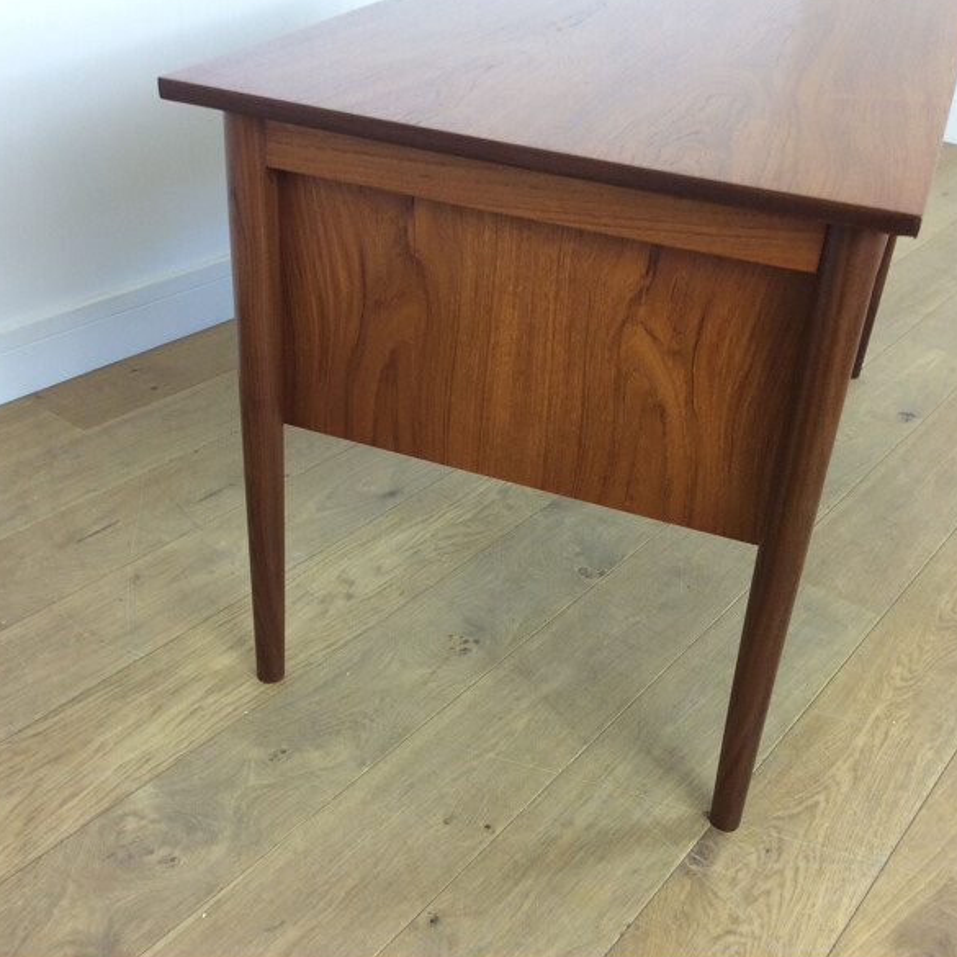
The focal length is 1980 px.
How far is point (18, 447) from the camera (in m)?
2.566
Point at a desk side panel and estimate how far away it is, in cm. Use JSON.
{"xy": [539, 352], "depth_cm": 186.7}
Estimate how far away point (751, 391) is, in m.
1.803
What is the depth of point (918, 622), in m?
2.367
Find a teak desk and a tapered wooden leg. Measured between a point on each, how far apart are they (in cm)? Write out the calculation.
Teak desk: at (578, 256), depth ≈ 179.7 cm
Tapered wooden leg: at (797, 501), depth ≈ 181.2 cm
Gap in the image plane ≈ 30.0 cm
Depth gap = 181.2 − 179.7 = 1.5 cm
Total distance = √(gap in the image plane² + depth gap²) = √(30.0² + 1.5²) = 30.0 cm
